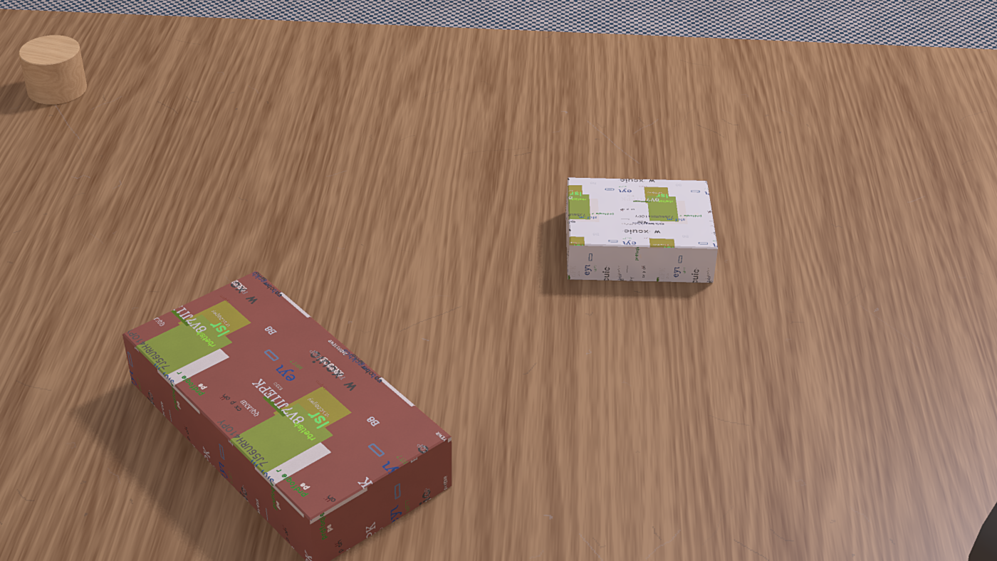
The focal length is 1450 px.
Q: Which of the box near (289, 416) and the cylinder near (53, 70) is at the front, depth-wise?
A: The box
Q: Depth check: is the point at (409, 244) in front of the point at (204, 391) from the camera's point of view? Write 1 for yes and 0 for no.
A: 0
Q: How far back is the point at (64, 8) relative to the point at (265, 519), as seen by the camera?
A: 216.5 centimeters
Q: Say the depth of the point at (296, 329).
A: 79.8 centimeters
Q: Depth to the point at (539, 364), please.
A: 83.4 centimeters
